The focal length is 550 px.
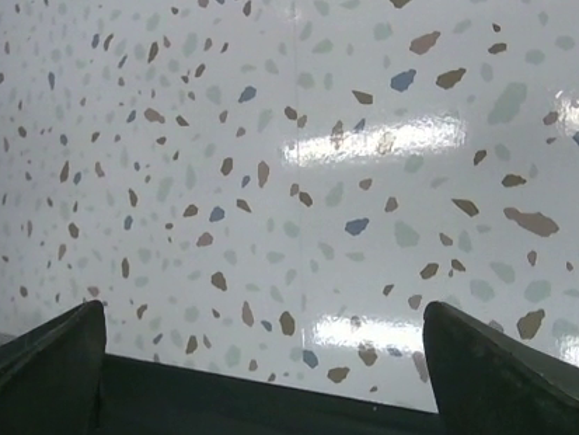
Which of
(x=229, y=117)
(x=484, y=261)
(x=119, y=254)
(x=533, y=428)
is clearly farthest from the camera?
(x=119, y=254)

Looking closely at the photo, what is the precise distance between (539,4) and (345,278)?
0.681ft

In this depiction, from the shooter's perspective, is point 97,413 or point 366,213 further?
point 97,413

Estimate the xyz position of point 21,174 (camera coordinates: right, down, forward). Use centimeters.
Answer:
(-32.8, -5.2, 66.4)

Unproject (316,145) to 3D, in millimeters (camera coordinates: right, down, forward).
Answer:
(19, -53, 413)

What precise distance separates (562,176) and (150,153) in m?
0.35

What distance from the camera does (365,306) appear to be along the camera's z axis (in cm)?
38.8

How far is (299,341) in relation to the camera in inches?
16.60

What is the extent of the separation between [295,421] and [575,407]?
368 millimetres

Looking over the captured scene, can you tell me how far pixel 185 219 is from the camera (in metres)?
0.49

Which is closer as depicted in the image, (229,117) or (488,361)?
(488,361)

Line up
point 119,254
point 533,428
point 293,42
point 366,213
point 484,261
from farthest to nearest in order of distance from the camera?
point 119,254, point 293,42, point 366,213, point 484,261, point 533,428

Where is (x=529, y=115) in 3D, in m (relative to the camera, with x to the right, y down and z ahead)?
(0.139, -0.059, 0.328)

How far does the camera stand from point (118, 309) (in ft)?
1.81

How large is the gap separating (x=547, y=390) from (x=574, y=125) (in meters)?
0.27

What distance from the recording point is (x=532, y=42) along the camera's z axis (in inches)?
12.89

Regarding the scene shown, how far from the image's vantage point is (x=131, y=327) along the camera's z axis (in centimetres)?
54.1

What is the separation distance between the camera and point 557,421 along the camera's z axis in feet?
0.27

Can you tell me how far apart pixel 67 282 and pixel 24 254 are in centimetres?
9.8

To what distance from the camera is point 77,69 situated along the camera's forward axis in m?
0.59

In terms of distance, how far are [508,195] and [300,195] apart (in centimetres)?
15.0

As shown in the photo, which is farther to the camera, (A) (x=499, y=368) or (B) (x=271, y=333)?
(B) (x=271, y=333)

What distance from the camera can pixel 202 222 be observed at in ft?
1.58
